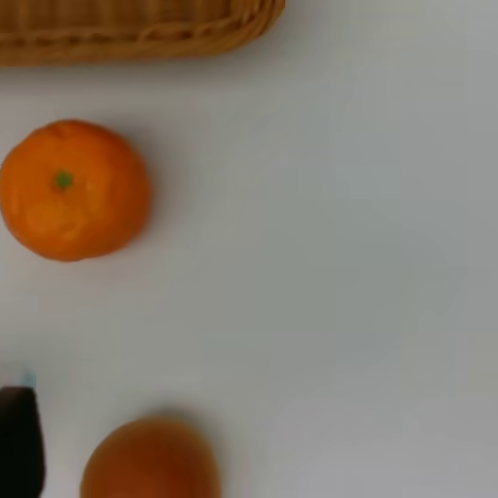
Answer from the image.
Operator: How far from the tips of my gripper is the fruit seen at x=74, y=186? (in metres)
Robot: 0.219
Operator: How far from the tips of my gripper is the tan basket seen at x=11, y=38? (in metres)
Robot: 0.259
